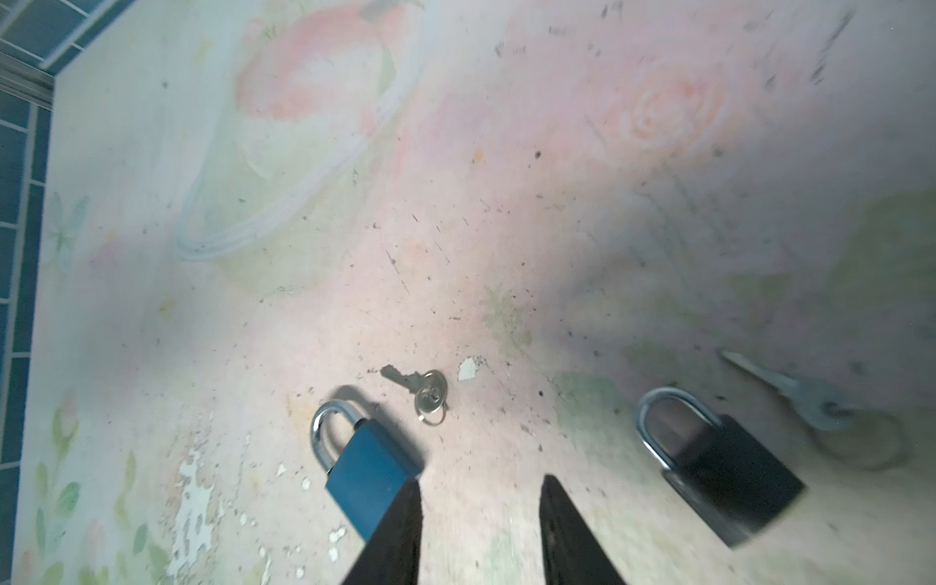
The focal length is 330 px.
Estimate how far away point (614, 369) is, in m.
0.142
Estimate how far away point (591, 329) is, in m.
0.148
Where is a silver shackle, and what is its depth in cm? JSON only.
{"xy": [668, 393], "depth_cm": 13.4}
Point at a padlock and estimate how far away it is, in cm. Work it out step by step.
Pixel: (729, 478)
Opposite edges: (675, 489), (741, 427)
Size in pixels = √((741 − 675)² + (489 − 427)²) = 91 px
Actual size ≈ 3.1 cm
Depth = focal length × actual size ÷ size in pixels = 330 × 3.1 ÷ 91 = 11.2 cm
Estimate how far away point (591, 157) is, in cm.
15.4
